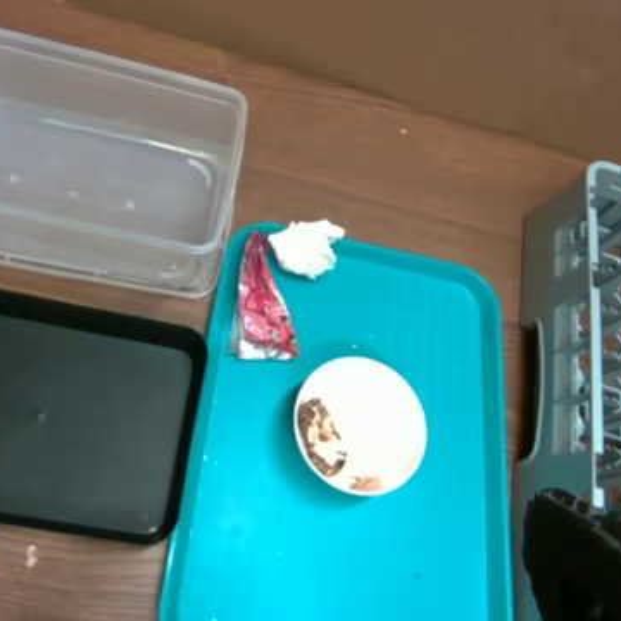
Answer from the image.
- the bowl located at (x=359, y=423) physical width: 4.8 inches
